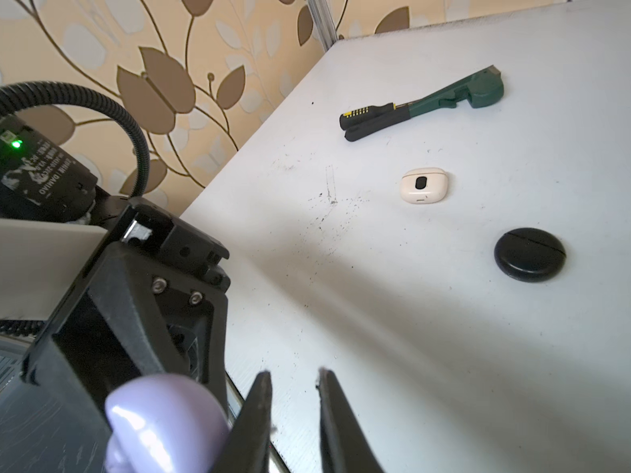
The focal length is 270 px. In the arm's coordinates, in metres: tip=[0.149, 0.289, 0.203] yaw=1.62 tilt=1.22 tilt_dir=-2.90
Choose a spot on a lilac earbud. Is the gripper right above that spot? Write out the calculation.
Lilac earbud: pixel (165, 414)
Going straight down, the gripper lands at: (396, 440)
Offset right in the image ≈ -0.021 m
Offset up in the image ≈ -0.011 m, after correcting for the viewing angle (in raw pixels, the point is above the landing spot)
Image right, in the arm's axes = (cos(yaw), sin(yaw)) = (cos(1.62), sin(1.62)) = (-0.049, 0.999)
Image up, in the arm's axes = (-sin(yaw), cos(yaw)) = (-0.999, -0.049)
Move = offset right · image right + offset up · image up = -0.021 · (-0.049, 0.999) + (-0.011) · (-0.999, -0.049) = (0.012, -0.020) m
Target = tip + move = (0.149, 0.289) + (0.012, -0.020) = (0.161, 0.269) m
Length of the move = √(0.012² + (-0.020)²) = 0.023 m
Lined up (within 0.02 m)? 0.023 ≥ 0.02, so no
